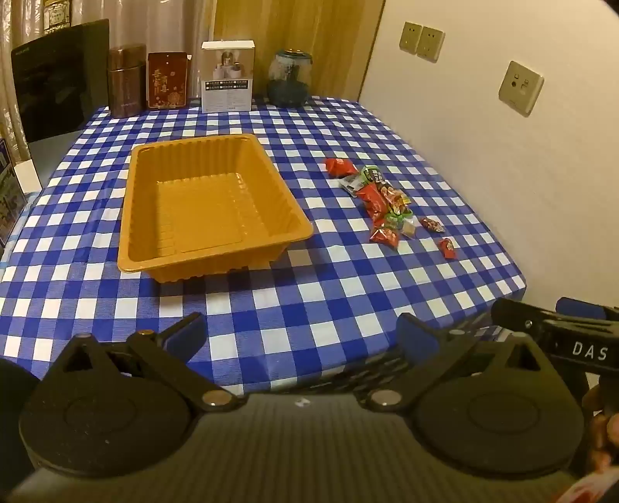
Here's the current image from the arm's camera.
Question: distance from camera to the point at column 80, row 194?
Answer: About 39.2 cm

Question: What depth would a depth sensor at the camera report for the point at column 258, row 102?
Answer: About 76.6 cm

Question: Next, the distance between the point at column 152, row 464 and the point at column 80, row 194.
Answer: About 52.1 cm

